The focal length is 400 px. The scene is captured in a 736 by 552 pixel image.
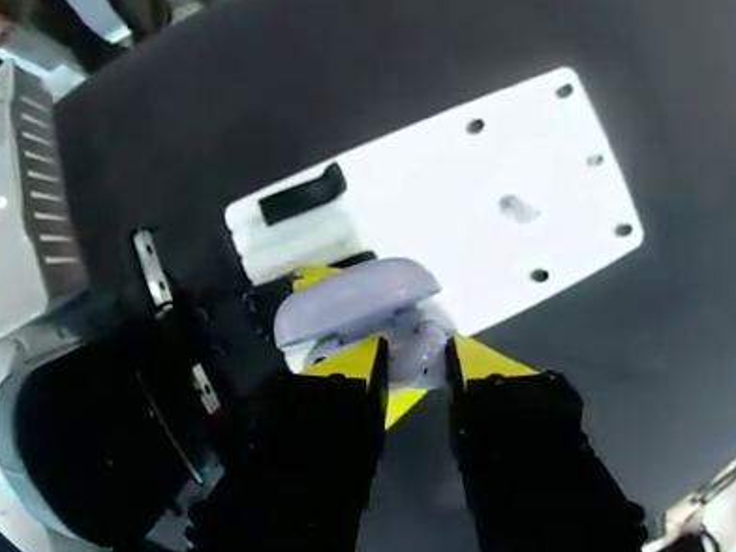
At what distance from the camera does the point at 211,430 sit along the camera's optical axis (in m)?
0.148

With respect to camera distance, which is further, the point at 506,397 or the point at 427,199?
the point at 427,199

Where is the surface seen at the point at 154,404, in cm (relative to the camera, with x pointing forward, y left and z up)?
(13.8, 8.6, -5.5)

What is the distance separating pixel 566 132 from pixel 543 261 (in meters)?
0.101

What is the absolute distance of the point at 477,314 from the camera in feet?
0.931

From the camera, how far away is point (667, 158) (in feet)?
0.848

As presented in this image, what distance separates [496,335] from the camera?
288 mm

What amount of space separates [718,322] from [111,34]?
5.150 ft

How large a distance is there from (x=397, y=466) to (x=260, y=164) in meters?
0.265

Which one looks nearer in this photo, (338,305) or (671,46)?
(338,305)

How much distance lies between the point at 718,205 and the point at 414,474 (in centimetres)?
36.5

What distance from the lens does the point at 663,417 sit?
0.287 metres

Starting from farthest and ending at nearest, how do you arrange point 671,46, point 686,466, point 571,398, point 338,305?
point 686,466, point 671,46, point 338,305, point 571,398

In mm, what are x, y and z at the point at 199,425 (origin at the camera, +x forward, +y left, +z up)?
(146, 70, -64)

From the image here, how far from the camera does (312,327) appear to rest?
10.6cm

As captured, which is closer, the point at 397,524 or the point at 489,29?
the point at 489,29

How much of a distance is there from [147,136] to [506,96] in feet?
0.988

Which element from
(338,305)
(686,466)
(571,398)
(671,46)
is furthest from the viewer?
(686,466)

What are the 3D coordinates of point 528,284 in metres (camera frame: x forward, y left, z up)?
(0.277, -0.117, -0.009)

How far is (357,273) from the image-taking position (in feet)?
0.350

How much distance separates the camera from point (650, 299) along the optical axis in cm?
27.5

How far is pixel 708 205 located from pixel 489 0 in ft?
0.899

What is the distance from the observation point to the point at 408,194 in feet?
0.904
